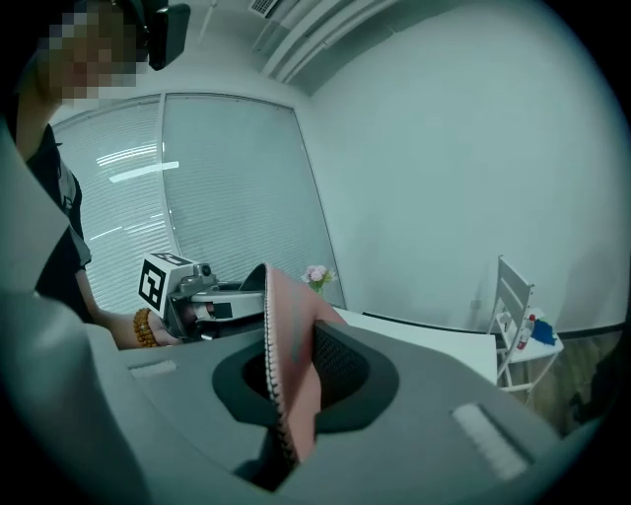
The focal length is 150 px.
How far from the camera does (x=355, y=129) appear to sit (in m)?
1.047

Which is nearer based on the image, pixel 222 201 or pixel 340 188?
pixel 222 201

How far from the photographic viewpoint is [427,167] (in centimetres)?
82.5

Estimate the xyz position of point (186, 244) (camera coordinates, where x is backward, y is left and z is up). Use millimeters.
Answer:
(-672, 701, 27)

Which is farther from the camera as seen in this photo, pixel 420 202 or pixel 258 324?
pixel 420 202

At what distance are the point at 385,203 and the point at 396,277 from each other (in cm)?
60.5

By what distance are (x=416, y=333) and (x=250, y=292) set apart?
60.7 cm

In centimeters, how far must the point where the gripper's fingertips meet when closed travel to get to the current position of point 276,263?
95.9

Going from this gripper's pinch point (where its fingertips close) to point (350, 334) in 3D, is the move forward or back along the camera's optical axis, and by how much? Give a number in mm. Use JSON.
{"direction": "back", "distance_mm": 23}

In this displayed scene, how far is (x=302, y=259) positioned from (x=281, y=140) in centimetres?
103.9

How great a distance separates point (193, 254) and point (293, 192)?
32.91 inches

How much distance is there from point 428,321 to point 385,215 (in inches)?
38.44

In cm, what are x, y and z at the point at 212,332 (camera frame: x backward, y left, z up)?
(-15.9, 13.5, -11.1)

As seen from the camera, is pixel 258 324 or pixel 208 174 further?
pixel 208 174

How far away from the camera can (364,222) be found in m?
1.205

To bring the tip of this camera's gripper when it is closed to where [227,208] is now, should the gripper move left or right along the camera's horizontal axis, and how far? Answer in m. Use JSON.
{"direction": "left", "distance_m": 0.537}

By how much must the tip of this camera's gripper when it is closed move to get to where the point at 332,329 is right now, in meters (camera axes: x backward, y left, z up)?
(0.013, -0.019, -0.002)

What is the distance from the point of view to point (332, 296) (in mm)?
1371

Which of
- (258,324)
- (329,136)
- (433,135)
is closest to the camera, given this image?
(258,324)

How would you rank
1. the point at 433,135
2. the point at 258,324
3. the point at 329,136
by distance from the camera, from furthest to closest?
the point at 329,136, the point at 433,135, the point at 258,324

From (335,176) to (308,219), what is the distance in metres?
0.473

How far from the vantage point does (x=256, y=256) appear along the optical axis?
0.941 metres

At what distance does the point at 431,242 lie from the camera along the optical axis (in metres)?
0.931

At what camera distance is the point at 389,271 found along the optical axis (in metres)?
1.153

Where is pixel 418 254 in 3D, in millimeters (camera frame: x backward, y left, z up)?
(-1002, -789, -46)

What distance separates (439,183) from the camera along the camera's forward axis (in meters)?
0.809

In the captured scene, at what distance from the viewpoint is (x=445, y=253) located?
34.86 inches
